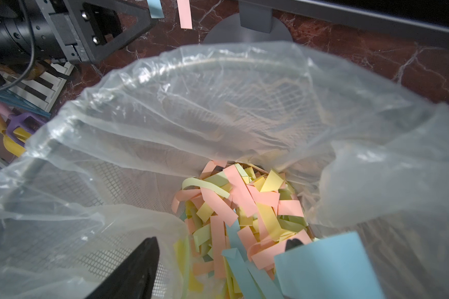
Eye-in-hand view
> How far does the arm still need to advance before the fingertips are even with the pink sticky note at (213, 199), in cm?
13.4 cm.
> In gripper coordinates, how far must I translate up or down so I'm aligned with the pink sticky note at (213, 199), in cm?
Down: 9.2 cm.
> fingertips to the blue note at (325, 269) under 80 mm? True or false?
True.
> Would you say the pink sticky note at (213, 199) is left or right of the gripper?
Left.
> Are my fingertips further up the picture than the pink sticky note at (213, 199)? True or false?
False.
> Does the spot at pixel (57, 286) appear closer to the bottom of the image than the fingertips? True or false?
True.
